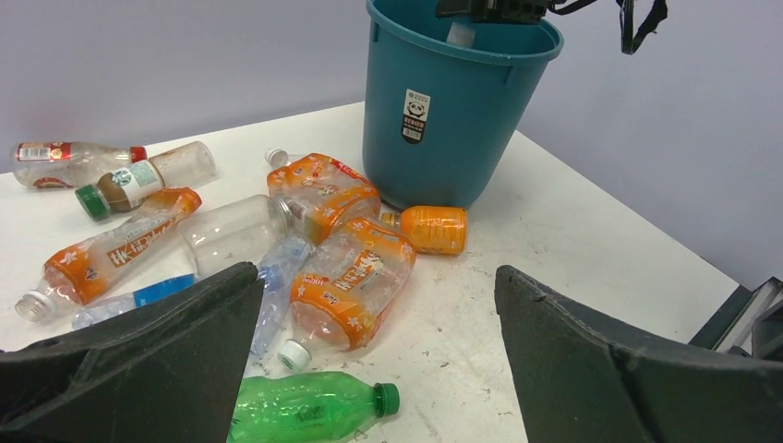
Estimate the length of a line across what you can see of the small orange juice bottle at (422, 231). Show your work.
True size ~ 6.3 cm
Opposite edges: (422, 252), (424, 206)
Apparent size = sqrt((424 - 422)**2 + (252 - 206)**2) = 46 px
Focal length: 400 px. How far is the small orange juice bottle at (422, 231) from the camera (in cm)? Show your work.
Distance = focal length * true size / apparent size = 400 * 6.3 / 46 = 54.8 cm
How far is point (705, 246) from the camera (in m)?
0.69
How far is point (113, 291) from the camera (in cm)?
45.2
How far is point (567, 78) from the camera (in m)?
0.80
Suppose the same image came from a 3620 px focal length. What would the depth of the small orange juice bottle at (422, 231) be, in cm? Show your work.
Distance = focal length * true size / apparent size = 3620 * 6.3 / 46 = 495.8 cm
